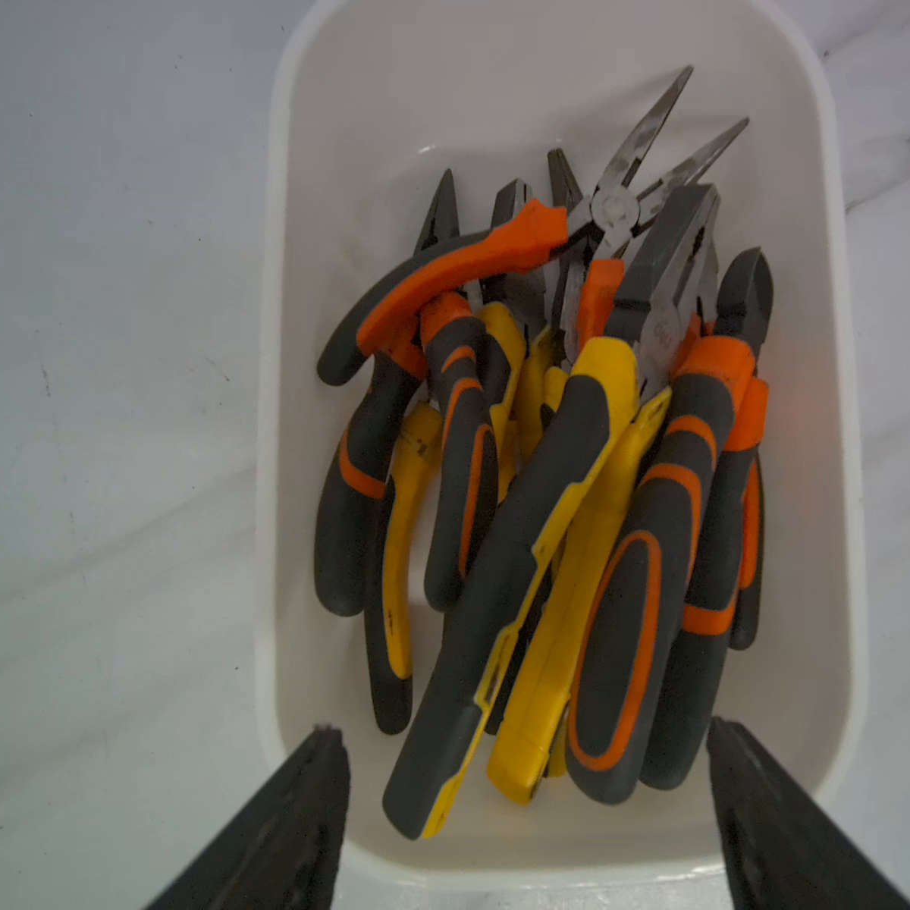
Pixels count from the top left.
The fingertips would draw even with the white plastic storage box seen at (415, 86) after a forward move of 157 millimeters.
In my own camera frame, to point at the white plastic storage box I have to go up.
The along-axis distance from the fingertips to the orange-and-black handle seen at (633, 623) works out to 32 millimeters.
To line up with the orange-and-black handle seen at (633, 623), the gripper must shift right.
For the fingers to line up with the white plastic storage box, the hand should shift 35 millimeters left.
